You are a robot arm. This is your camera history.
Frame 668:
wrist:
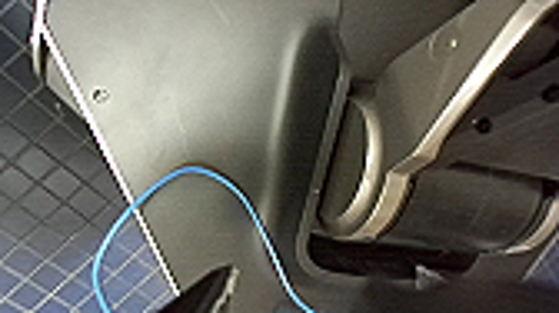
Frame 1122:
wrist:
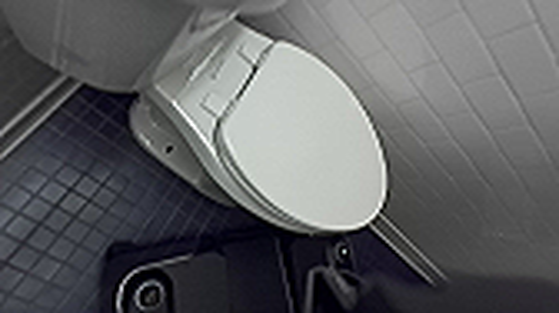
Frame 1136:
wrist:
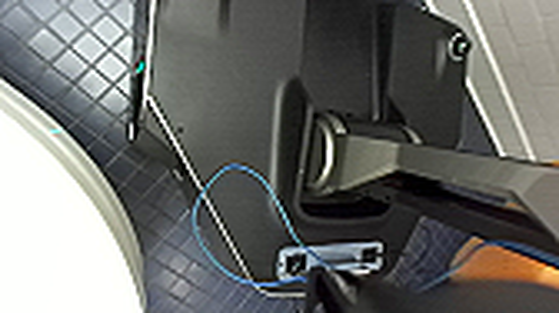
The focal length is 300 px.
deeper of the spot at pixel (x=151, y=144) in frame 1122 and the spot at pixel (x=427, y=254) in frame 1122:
The spot at pixel (x=427, y=254) in frame 1122
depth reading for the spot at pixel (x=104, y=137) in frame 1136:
64.2 cm
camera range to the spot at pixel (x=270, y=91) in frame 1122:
61.2 cm
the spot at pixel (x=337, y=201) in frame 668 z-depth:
23.2 cm
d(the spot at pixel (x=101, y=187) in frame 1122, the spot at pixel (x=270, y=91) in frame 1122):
54.4 cm
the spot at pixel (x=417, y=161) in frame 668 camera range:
17.5 cm
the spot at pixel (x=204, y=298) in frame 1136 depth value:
80.6 cm
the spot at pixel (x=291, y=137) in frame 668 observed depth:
25.9 cm
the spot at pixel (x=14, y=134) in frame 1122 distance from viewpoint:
69.8 cm
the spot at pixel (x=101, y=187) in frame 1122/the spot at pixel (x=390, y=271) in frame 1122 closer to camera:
The spot at pixel (x=101, y=187) in frame 1122
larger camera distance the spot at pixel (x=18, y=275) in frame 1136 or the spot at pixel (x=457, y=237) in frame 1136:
The spot at pixel (x=457, y=237) in frame 1136
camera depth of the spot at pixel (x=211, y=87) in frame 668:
24.6 cm
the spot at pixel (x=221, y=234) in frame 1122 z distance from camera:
97.3 cm
